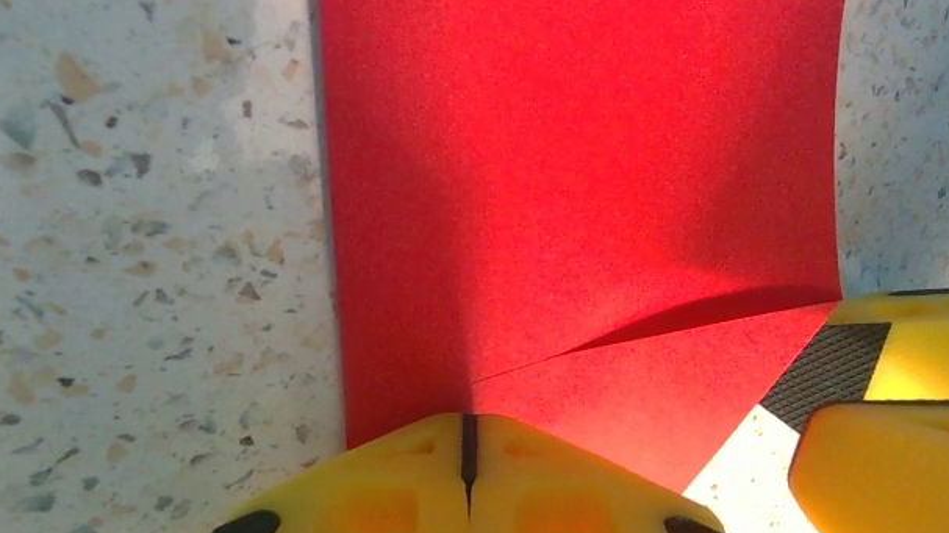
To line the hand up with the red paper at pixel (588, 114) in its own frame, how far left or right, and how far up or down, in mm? right 17 mm, up 46 mm
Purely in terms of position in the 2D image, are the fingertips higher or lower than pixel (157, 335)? lower
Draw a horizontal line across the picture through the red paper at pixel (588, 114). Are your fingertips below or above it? below
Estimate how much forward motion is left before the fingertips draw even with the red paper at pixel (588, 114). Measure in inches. 0.8 in
